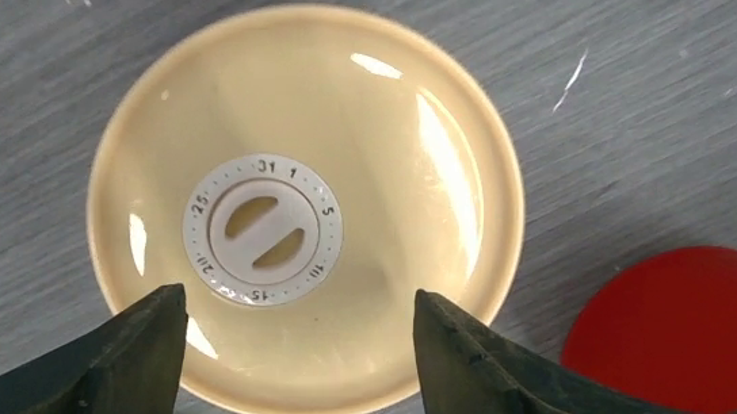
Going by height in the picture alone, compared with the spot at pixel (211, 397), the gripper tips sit higher.
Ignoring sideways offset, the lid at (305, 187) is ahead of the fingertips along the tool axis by 2.2 cm.
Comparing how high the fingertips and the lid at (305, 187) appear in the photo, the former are lower.
